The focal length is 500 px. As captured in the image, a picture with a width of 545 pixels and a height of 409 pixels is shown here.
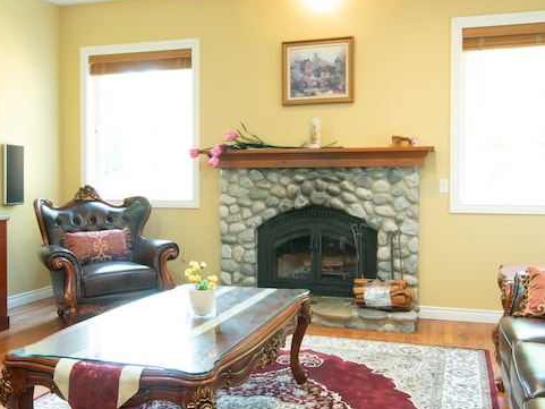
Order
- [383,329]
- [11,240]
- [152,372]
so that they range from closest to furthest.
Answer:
[152,372], [383,329], [11,240]

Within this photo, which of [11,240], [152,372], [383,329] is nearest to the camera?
[152,372]

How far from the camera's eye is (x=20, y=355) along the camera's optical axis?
6.17 feet

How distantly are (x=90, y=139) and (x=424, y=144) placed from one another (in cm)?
329

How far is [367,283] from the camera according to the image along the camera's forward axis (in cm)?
408

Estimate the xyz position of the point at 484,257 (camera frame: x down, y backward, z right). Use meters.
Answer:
(0.44, -4.10, 1.74)

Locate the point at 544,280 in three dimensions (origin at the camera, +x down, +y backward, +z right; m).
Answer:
(0.37, -2.43, 1.32)

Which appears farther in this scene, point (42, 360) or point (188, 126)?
point (188, 126)

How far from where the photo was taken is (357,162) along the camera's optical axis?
4211mm

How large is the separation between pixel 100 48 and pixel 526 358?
184 inches

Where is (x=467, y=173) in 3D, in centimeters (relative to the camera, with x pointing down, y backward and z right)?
(-26, -416, 163)

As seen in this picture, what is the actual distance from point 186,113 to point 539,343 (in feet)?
12.2

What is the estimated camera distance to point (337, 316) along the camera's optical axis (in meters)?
3.94

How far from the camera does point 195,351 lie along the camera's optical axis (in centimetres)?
192

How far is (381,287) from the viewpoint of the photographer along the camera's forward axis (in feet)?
13.1

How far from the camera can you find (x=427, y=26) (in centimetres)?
414

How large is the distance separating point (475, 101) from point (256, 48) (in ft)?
6.49

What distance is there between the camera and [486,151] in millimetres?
4150

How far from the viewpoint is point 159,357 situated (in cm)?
186

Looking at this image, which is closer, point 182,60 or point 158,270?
point 158,270

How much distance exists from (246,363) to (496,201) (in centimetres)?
292

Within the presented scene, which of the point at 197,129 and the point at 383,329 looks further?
the point at 197,129

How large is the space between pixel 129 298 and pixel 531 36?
379 centimetres
